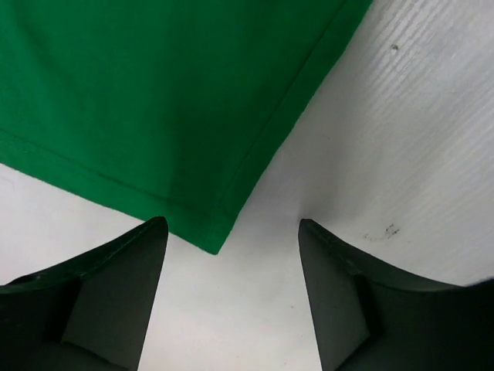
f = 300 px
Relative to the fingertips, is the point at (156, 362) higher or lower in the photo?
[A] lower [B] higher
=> [A]
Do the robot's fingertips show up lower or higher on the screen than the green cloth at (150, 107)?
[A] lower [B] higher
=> [A]
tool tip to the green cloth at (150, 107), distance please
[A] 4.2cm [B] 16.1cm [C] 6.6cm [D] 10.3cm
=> [C]
